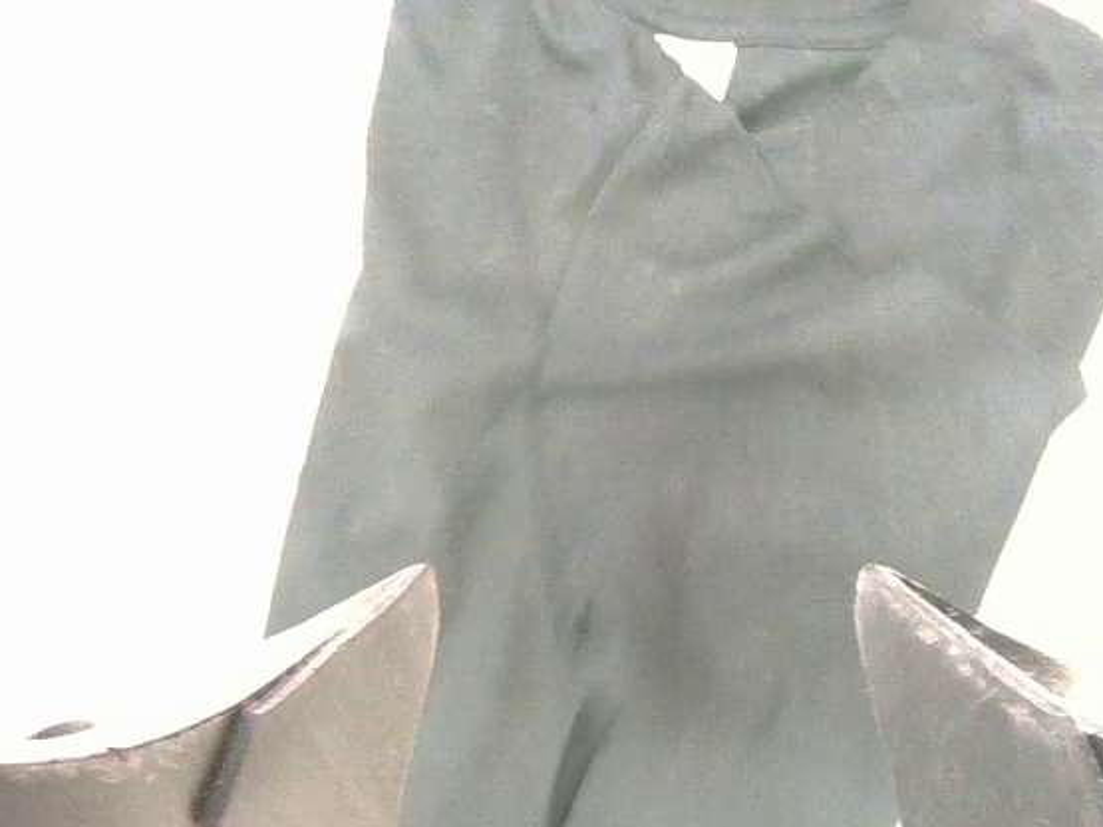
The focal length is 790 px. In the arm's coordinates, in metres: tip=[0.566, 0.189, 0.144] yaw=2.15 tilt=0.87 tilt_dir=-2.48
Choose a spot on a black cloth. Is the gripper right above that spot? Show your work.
Black cloth: at (686, 356)
Where the gripper would land: (683, 535)
Error right in the picture ≈ 0.002 m
Error up in the picture ≈ 0.061 m
Picture right, in the arm's axes = (cos(yaw), sin(yaw)) = (cos(2.15), sin(2.15)) = (-0.547, 0.837)
Picture up, in the arm's axes = (-sin(yaw), cos(yaw)) = (-0.837, -0.547)
Move = error right × picture right + error up × picture up = 0.002 × (-0.547, 0.837) + 0.061 × (-0.837, -0.547) = (-0.052, -0.032) m
New position = tip + move = (0.566, 0.189) + (-0.052, -0.032) = (0.514, 0.157) m
Distance to move = √((-0.052)² + (-0.032)²) = 0.061 m
Lined up (within 0.02 m)? 0.061 ≥ 0.02, so no
